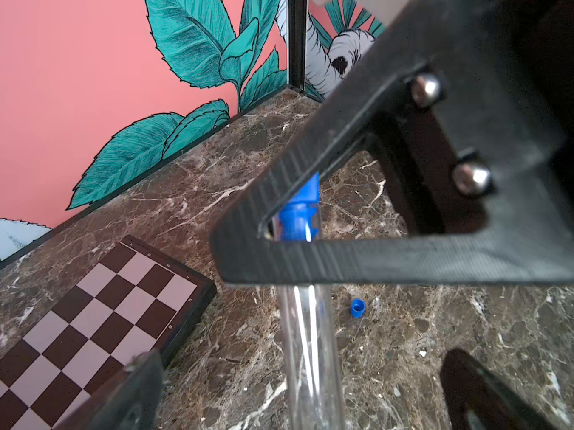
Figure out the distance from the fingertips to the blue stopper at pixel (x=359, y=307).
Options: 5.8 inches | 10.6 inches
10.6 inches
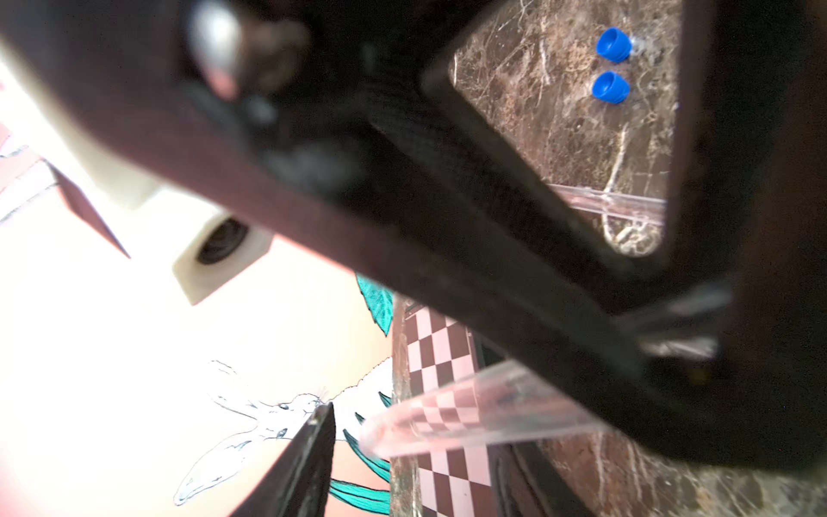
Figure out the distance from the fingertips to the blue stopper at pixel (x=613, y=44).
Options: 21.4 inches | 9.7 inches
9.7 inches
